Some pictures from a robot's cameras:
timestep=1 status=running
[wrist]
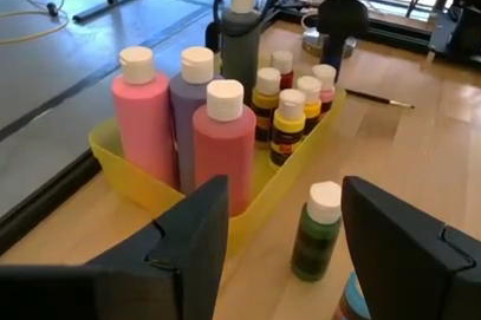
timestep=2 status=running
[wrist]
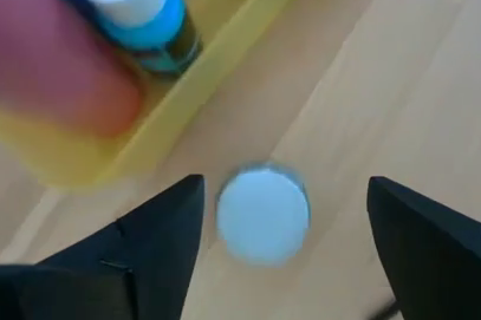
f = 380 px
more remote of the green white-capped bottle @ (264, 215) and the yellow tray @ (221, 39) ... The yellow tray.
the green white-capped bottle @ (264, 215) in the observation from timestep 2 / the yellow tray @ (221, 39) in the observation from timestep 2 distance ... 78 mm.
